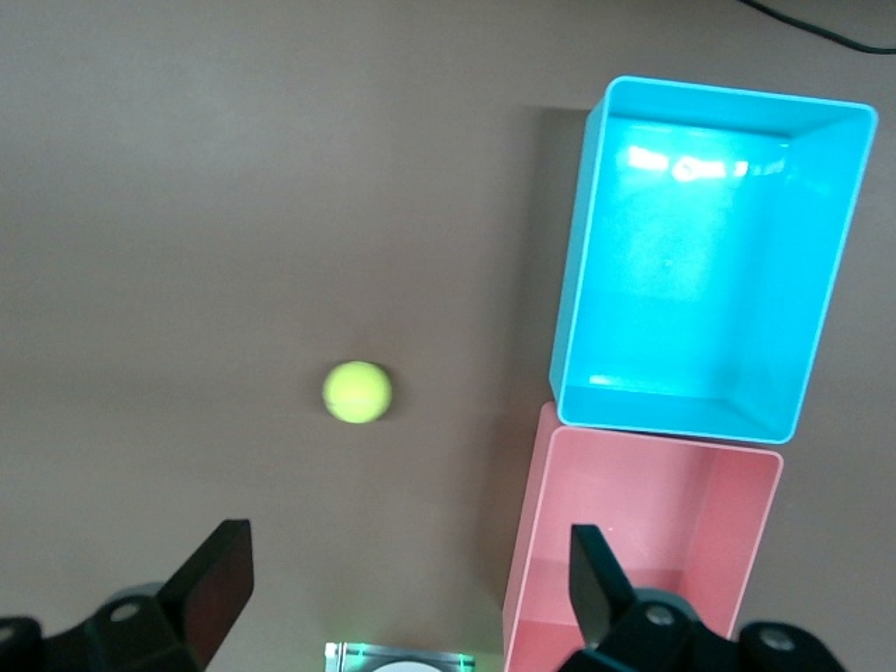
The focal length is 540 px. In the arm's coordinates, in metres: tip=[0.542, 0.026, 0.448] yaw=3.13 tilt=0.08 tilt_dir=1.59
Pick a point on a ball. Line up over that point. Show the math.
Ball: pixel (356, 385)
Spot straight below the gripper: (436, 311)
Error right in the image ~ -0.087 m
Error up in the image ~ -0.074 m
Image right, in the arm's axes = (cos(yaw), sin(yaw)) = (cos(3.13), sin(3.13)) = (-1.000, 0.012)
Image up, in the arm's axes = (-sin(yaw), cos(yaw)) = (-0.012, -1.000)
Move = error right * image right + error up * image up = -0.087 * (-1.000, 0.012) + (-0.074) * (-0.012, -1.000) = (0.088, 0.073) m
Target = tip + move = (0.542, 0.026) + (0.088, 0.073) = (0.630, 0.099) m
Distance to move = sqrt(0.088**2 + 0.073**2) = 0.114 m
Lined up before the move (within 0.02 m)? 0.114 >= 0.02, so no
